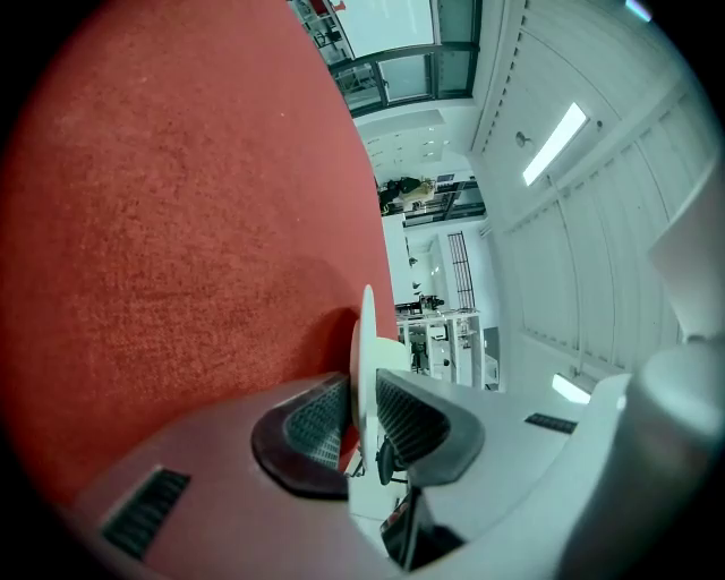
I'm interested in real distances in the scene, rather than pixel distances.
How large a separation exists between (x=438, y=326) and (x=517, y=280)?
5.373ft

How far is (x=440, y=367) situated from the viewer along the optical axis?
244.1 cm

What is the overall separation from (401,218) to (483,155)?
363.0 cm

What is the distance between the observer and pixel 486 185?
8.103 feet

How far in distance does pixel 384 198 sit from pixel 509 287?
3.083 m

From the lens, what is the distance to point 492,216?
8.247 ft

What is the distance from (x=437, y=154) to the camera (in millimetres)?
2270

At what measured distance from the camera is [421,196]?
339.6 cm

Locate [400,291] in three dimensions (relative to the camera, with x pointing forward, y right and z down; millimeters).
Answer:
(609, 149, 10)

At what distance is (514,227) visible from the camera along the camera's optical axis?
2022 mm

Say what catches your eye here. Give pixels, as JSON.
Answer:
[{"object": "red cloth", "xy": [171, 227]}, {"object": "plate", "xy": [365, 341]}]

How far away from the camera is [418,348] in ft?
11.633

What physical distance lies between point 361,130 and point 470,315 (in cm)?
308.8

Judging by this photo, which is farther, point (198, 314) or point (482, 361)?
point (482, 361)

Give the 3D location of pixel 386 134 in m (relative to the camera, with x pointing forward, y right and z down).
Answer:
(1.906, 0.389, -2.158)

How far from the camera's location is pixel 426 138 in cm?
195.0

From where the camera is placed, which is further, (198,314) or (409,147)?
(409,147)
